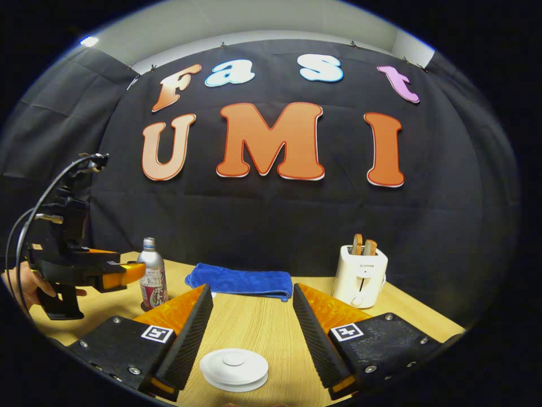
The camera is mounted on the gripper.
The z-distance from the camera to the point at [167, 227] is 60.4 cm.
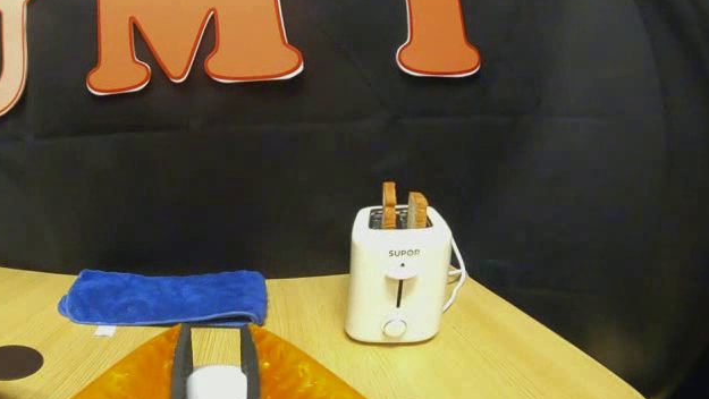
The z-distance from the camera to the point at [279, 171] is 52.4 cm.
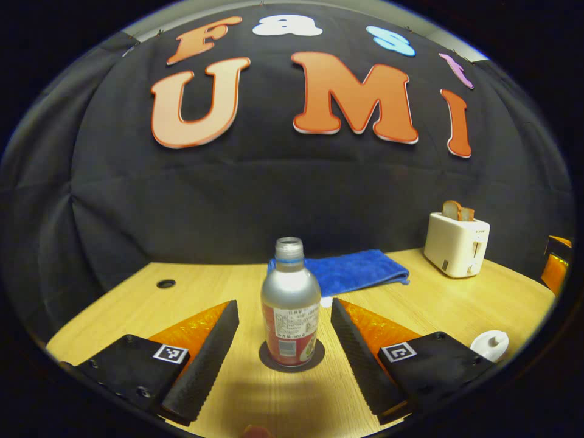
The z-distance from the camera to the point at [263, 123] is 44.2 cm.
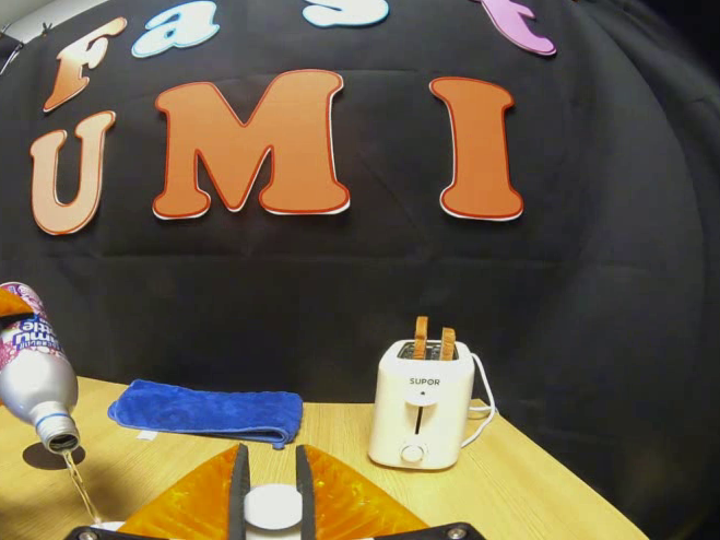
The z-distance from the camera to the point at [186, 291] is 53.9 cm.
